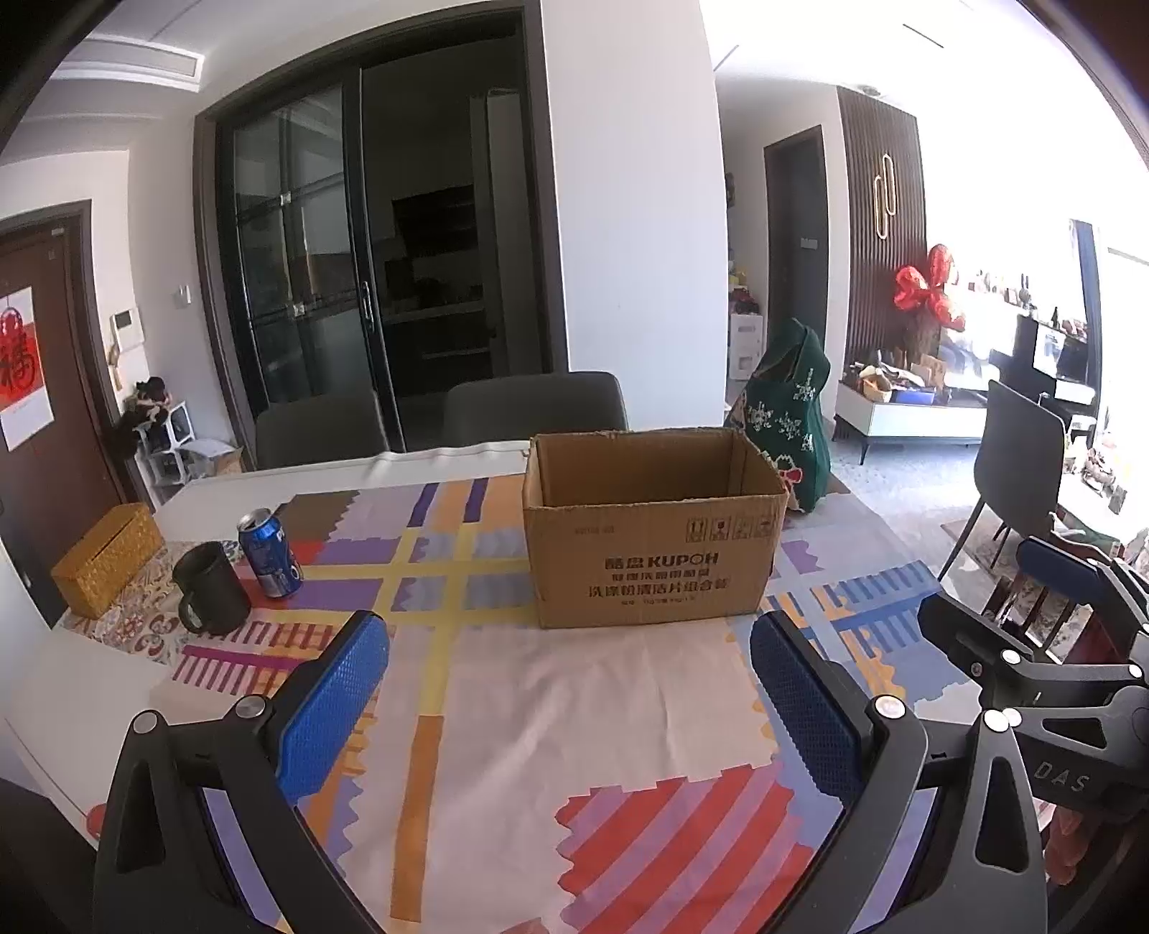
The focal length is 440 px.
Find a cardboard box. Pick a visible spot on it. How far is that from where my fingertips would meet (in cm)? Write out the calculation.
Where the fingertips would meet: pixel (568, 603), depth ≈ 13.1 cm
Cardboard box: pixel (644, 526), depth ≈ 36.3 cm
Forward = object depth - fingertip depth = 36.3 - 13.1 = 23.2 cm
Right of the fingertips ≈ 6.3 cm
Down from the fingertips ≈ -0.3 cm
Straight-line distance = √(forward² + right² + down²) = √(23.2² + 6.3² + (-0.3)²) = 24.0 cm
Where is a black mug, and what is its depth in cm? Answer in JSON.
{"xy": [213, 604], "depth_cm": 40.1}
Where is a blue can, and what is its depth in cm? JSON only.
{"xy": [265, 546], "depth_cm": 44.4}
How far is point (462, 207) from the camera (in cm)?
292.9
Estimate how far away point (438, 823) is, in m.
0.253
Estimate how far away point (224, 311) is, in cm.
139.8
